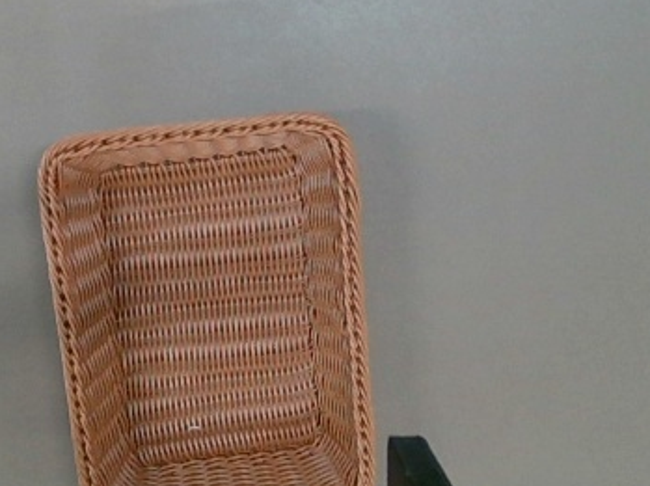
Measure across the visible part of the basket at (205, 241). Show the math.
Actual span ≈ 23.6 cm
Edges: (62, 340), (361, 313)
Span in pixels = √((361 - 62)² + (340 - 313)²) = 300 px
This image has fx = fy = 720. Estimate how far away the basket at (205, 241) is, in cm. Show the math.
Distance from the camera = focal length × actual span / span in pixels = 720 × 23.6 / 300 = 56.6 cm
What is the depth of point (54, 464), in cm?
64.4
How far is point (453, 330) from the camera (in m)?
0.623
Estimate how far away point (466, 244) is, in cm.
61.1
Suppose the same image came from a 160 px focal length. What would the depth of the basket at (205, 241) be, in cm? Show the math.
Distance from the camera = focal length × actual span / span in pixels = 160 × 23.6 / 300 = 12.6 cm
